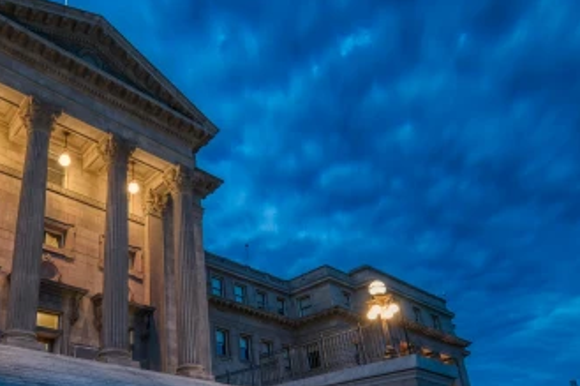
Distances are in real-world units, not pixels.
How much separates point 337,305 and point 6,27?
31296 millimetres

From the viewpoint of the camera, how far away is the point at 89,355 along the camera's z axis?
18.2 metres

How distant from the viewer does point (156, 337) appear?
19896 mm

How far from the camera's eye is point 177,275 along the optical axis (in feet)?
69.0

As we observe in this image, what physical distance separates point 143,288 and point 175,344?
384 cm

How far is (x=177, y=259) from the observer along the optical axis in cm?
2123

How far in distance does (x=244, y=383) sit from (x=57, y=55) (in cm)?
1563

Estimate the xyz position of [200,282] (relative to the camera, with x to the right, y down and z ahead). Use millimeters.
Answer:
(-3908, 3893, 21674)

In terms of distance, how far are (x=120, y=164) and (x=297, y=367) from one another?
10702mm

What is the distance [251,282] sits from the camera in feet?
132

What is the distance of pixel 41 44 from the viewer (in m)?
19.3

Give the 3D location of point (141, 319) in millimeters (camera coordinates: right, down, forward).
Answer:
(-6507, 5591, 21254)

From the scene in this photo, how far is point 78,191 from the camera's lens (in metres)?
22.5

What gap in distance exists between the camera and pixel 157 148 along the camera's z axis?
22.9 m

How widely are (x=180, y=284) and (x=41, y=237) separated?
7.14 m

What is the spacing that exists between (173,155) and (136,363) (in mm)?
9677

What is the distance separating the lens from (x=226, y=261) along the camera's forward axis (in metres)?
39.3

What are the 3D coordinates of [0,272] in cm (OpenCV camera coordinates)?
(-1067, 275, 1659)
